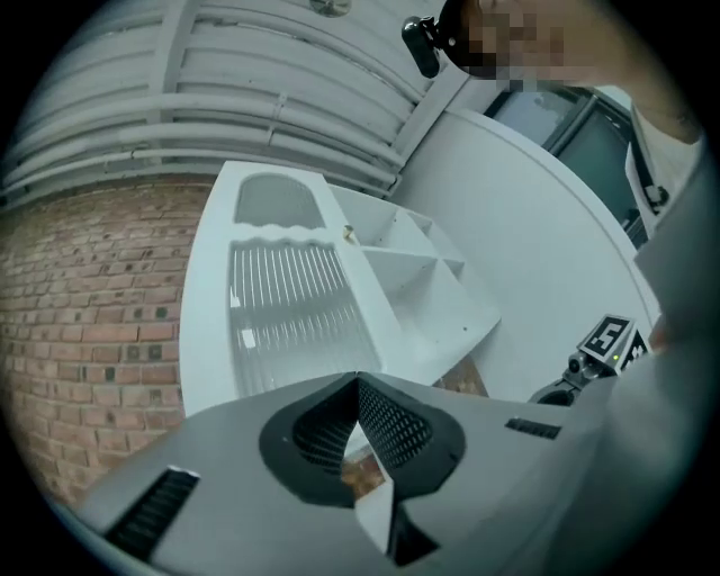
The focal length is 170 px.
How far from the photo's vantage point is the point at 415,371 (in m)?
0.25

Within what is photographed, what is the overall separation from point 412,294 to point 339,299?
1.671ft

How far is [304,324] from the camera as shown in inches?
8.63

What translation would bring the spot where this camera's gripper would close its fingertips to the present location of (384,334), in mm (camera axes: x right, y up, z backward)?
(29, -20, -149)

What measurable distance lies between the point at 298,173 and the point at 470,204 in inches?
42.09

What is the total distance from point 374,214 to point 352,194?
15.4 centimetres

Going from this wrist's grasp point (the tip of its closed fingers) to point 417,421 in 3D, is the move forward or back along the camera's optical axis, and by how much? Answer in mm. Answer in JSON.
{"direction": "back", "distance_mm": 55}

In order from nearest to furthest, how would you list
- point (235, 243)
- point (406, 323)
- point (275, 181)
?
1. point (235, 243)
2. point (275, 181)
3. point (406, 323)

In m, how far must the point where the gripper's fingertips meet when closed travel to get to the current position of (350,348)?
0.12

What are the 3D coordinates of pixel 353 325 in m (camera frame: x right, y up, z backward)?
(-0.010, -0.057, -0.251)

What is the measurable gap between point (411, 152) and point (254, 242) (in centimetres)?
163.7

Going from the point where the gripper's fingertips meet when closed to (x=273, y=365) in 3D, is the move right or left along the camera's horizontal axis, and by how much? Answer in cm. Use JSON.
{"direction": "left", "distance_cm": 10.7}

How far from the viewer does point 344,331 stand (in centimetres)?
24.0

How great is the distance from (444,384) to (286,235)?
0.87 m

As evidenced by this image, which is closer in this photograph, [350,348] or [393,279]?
[350,348]

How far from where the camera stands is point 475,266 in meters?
0.85

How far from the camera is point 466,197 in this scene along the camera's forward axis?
965 millimetres

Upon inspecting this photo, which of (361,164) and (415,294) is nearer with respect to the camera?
(415,294)

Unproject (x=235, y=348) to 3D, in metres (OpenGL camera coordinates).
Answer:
(-0.139, -0.067, -0.159)

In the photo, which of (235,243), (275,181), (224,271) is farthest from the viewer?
(275,181)

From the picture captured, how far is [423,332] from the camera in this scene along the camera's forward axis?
2.220 ft

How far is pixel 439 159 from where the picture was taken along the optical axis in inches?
42.89

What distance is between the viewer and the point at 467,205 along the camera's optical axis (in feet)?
3.16

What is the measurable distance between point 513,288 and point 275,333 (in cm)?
96.8

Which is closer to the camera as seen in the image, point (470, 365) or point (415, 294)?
point (415, 294)

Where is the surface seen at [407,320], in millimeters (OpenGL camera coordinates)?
(199, -137, -699)

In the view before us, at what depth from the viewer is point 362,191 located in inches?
54.46
